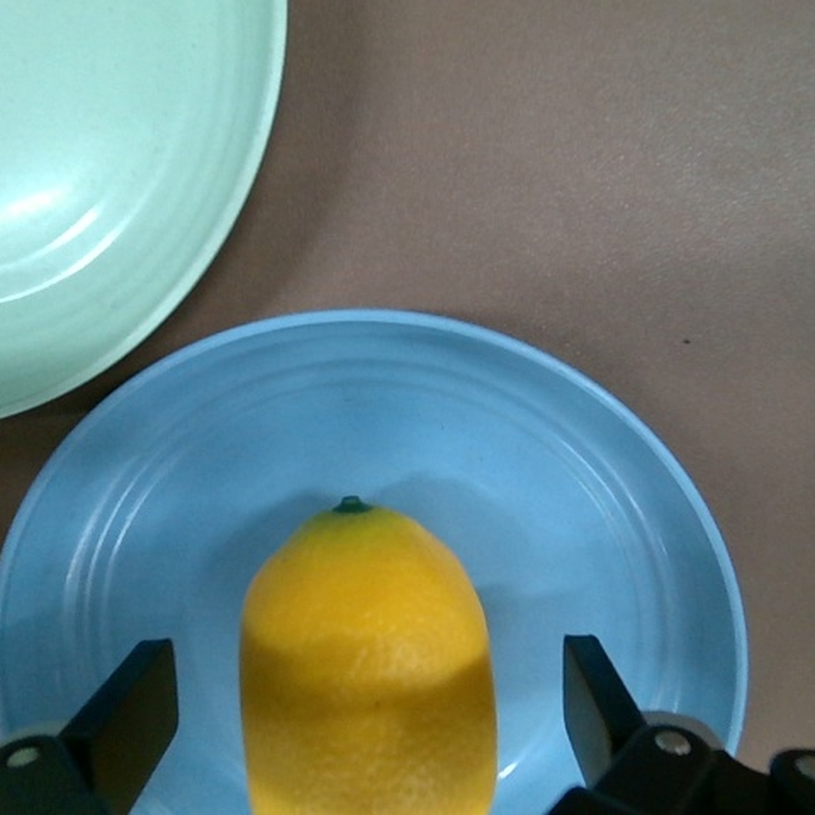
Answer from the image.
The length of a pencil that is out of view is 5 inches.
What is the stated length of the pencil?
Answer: 5 inches
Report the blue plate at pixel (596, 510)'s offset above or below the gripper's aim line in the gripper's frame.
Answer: 0.033 m up.
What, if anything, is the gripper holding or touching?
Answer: The gripper does not appear to be holding or touching anything.
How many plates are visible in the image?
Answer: Two plates
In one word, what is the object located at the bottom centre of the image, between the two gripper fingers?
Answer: Lemon
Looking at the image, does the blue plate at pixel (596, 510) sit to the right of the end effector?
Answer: yes
